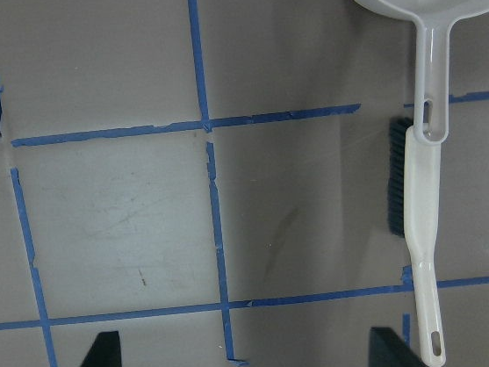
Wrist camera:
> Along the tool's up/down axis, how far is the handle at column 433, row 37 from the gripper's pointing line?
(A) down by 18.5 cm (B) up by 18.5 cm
B
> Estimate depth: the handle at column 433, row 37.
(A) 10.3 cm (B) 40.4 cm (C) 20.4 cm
B
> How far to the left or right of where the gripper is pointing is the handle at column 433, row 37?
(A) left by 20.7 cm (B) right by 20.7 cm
B
